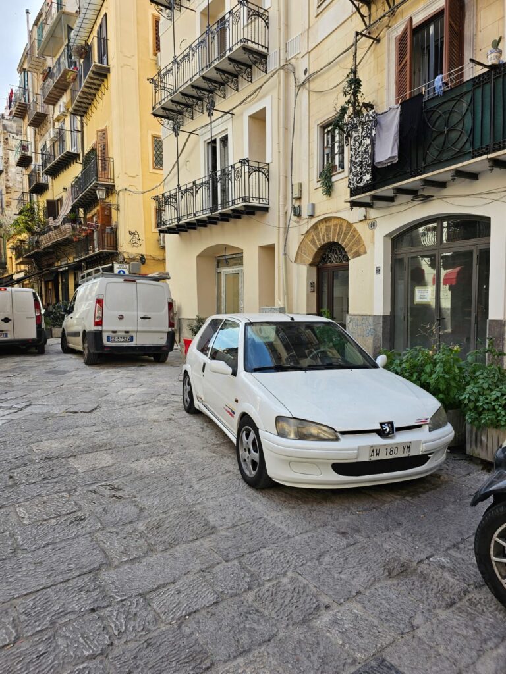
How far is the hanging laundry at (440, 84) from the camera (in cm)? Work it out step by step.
Endpoints: (439, 73), (439, 95)
Real size ≈ 37.9 cm
Size in the image = 95 - 73 = 22 px
Focal length ≈ 440 px
Depth = focal length * real size / size in the image = 440 * 37.9 / 22 = 758.0 cm
